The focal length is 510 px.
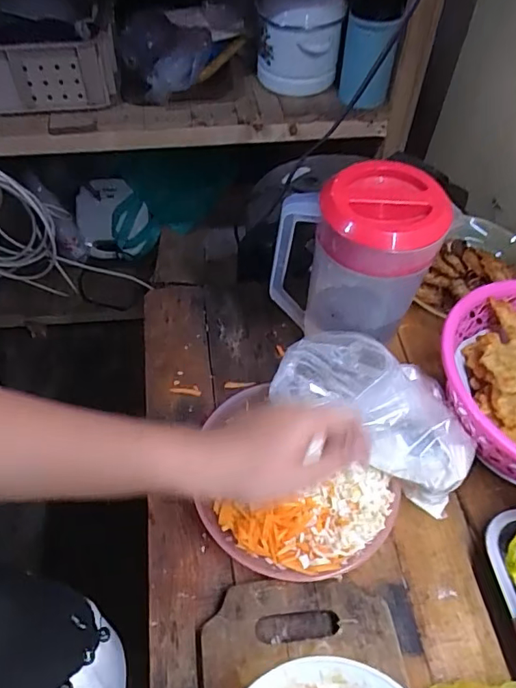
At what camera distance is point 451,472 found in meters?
0.525

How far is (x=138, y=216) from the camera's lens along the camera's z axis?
151.3 cm

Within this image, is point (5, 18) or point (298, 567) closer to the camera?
point (298, 567)

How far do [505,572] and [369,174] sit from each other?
16.34 inches

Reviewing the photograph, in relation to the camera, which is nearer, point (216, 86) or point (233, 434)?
point (233, 434)

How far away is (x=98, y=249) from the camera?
4.746ft

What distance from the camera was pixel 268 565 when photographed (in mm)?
490

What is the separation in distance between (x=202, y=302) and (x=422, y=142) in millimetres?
925

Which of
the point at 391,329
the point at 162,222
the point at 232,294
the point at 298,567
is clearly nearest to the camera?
the point at 298,567

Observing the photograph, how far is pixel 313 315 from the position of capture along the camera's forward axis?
66.9 centimetres

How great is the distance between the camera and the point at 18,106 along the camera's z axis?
979mm

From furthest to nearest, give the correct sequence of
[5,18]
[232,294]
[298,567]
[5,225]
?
[5,225] → [5,18] → [232,294] → [298,567]

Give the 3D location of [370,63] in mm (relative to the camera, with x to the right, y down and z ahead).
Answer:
(238, -595, 1118)

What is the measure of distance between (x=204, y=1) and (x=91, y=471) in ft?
3.622

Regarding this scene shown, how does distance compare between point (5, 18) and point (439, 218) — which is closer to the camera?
point (439, 218)

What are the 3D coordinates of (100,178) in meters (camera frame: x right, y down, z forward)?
(-0.434, -0.457, 1.415)

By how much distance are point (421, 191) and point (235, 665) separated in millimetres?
478

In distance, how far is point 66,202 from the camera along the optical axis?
4.809ft

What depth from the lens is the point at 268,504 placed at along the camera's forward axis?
20.18 inches

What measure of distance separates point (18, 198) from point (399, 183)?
35.41 inches

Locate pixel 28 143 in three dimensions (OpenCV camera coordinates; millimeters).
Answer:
(-463, -403, 1028)

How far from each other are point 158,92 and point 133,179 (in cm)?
33.5

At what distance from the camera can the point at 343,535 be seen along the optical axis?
1.681 ft
